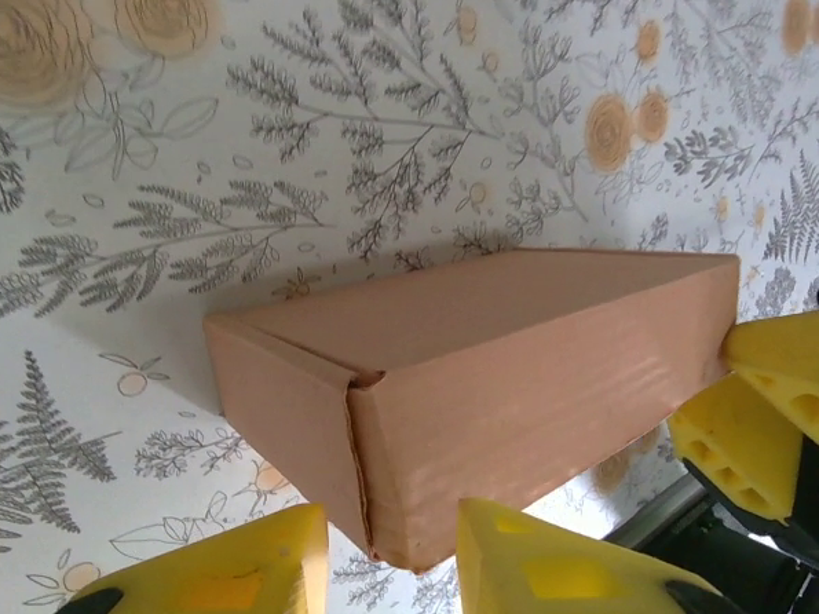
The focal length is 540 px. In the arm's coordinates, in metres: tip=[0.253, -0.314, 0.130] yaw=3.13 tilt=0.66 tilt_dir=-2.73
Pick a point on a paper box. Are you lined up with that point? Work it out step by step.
Paper box: pixel (486, 377)
Spot straight below the gripper: (339, 487)
Error right in the image ≈ 0.030 m
Error up in the image ≈ 0.019 m
Image right, in the arm's axes = (cos(yaw), sin(yaw)) = (cos(3.13), sin(3.13)) = (-1.000, 0.012)
Image up, in the arm's axes = (-sin(yaw), cos(yaw)) = (-0.012, -1.000)
Move = error right × image right + error up × image up = 0.030 × (-1.000, 0.012) + 0.019 × (-0.012, -1.000) = (-0.030, -0.019) m
Goal = tip + move = (0.253, -0.314) + (-0.030, -0.019) = (0.223, -0.333) m
Distance to move = √((-0.030)² + (-0.019)²) = 0.036 m
Lined up (within 0.02 m)? 0.036 ≥ 0.02, so no
